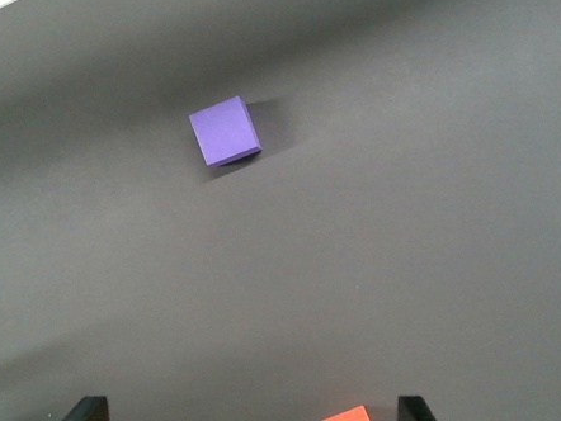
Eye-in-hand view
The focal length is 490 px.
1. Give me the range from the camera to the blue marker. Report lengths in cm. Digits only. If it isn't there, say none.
none
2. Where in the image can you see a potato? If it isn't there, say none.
none
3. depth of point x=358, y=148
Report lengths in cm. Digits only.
60.8
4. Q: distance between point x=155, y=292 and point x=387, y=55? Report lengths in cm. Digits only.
41.4
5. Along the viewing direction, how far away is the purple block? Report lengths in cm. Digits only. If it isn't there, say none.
55.9
